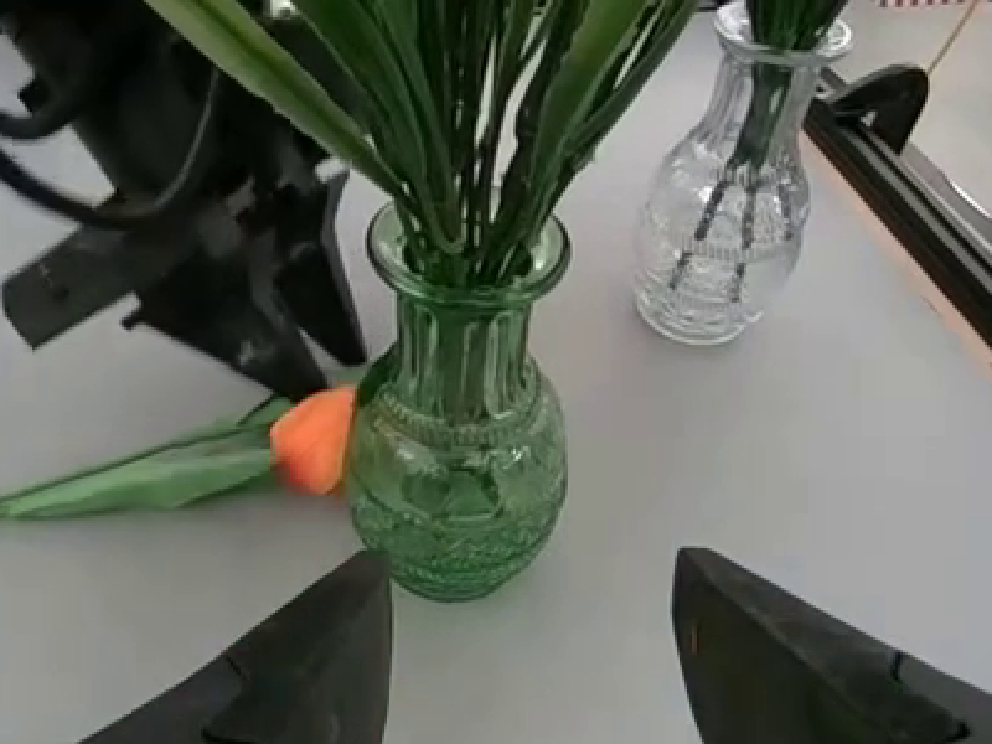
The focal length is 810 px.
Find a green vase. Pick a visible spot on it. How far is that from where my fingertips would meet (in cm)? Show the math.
Where the fingertips would meet: pixel (541, 584), depth ≈ 10.9 cm
Green vase: pixel (457, 435), depth ≈ 22.7 cm
Ahead = object depth − fingertip depth = 22.7 − 10.9 = 11.8 cm
Right of the fingertips ≈ -1.2 cm
Down from the fingertips ≈ -2.2 cm
Straight-line distance = √(ahead² + right² + down²) = √(11.8² + (-1.2)² + (-2.2)²) = 12.1 cm
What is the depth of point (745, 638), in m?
0.083
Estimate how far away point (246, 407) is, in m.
0.339
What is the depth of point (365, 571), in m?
0.095
